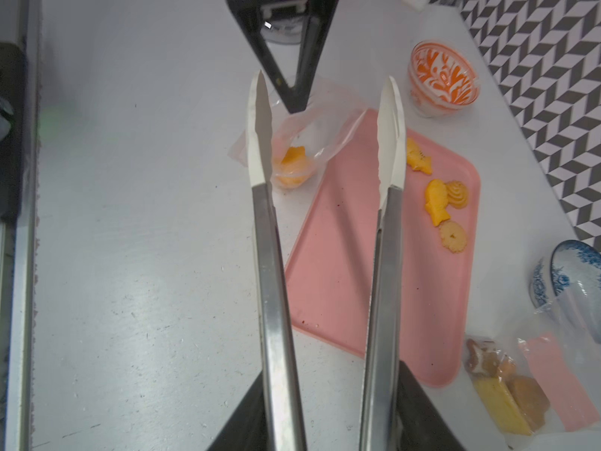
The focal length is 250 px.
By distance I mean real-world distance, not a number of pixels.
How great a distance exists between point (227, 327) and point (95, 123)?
0.869ft

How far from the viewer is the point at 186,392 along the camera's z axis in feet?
0.752

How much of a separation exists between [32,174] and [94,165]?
0.168 ft

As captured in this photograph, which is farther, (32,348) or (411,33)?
(411,33)

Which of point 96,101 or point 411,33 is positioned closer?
point 96,101

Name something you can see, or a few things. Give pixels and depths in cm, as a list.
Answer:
- bench (153,254): 26.9 cm

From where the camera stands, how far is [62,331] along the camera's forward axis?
0.766ft

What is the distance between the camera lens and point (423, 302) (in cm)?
29.7

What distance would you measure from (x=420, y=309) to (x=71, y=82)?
48.2 centimetres

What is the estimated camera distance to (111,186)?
28.7 cm

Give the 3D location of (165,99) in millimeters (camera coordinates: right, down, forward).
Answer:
(-170, -148, 339)

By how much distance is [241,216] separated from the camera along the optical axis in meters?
0.301

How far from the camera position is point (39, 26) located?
338 millimetres

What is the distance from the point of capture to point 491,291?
32.6 centimetres

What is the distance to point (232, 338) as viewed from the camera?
252 millimetres

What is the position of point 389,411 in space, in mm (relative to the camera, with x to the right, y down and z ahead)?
(26, 49, 68)

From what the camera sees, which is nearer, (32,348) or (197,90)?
(32,348)

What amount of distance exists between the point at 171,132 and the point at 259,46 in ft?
0.659
